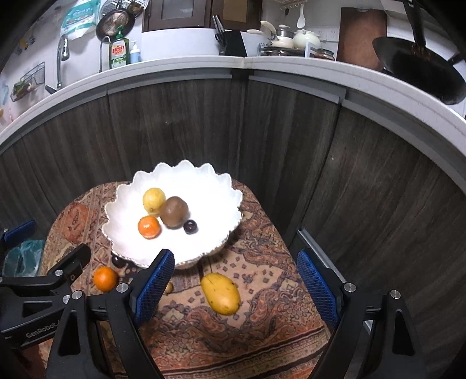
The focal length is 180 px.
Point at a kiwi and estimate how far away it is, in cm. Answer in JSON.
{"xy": [174, 211], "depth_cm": 33.4}
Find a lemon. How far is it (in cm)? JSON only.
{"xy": [154, 196], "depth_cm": 35.1}
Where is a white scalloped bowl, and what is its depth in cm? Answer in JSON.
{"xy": [212, 200], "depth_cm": 40.0}
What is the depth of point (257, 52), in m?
0.84
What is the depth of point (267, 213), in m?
0.59
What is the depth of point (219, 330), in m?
0.22
